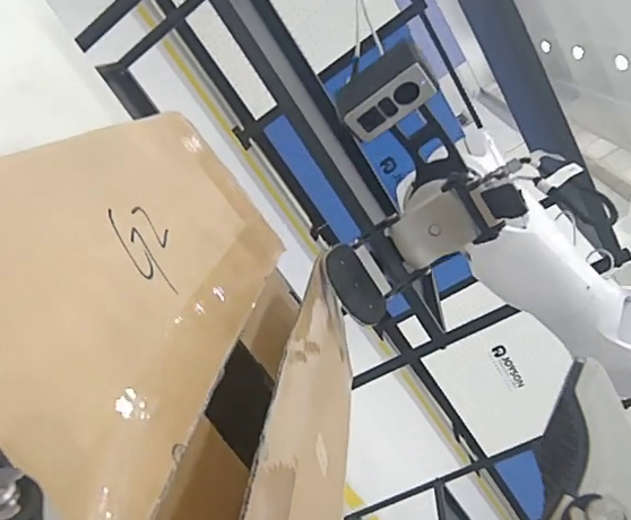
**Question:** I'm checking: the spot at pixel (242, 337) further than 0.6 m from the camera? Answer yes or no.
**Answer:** no

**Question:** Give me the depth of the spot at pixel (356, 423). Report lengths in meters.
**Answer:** It's roughly 2.466 m from the lens.

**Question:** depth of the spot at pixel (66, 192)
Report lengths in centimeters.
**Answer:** Roughly 21.8 cm.

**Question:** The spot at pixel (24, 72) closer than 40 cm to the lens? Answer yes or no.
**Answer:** no

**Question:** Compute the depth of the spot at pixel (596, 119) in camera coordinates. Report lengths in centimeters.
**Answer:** It's roughly 590.3 cm from the lens.

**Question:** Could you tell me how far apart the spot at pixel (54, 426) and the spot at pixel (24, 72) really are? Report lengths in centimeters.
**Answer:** Roughly 50.5 cm.

